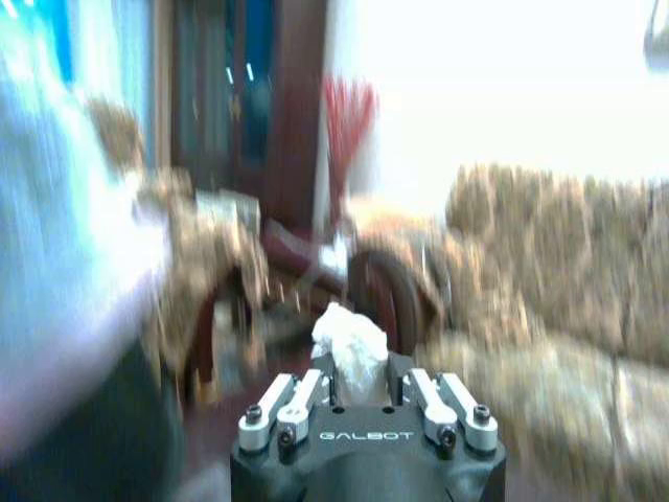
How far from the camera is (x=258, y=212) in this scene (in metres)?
2.160

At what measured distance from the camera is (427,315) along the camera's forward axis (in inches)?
45.62

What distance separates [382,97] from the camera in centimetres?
218.8

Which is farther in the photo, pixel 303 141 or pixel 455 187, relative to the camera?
pixel 303 141

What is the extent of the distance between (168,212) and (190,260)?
15.8 cm

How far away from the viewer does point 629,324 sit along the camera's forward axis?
1.211 metres

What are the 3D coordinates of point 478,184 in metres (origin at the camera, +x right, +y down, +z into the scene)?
(0.637, -0.241, 1.552)

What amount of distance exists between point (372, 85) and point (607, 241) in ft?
4.814

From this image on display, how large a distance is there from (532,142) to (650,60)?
1.521 ft

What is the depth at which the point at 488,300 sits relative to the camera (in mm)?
1191

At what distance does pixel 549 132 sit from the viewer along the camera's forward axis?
1.634 m

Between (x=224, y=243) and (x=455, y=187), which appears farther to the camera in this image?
(x=455, y=187)

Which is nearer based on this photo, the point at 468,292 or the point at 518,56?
the point at 468,292

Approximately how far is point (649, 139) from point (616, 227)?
41.5 centimetres

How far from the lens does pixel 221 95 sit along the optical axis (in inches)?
102.65

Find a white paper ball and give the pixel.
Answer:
[352,343]

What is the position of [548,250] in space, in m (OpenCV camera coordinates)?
(0.847, -0.013, 1.369)

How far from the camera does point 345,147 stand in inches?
85.80
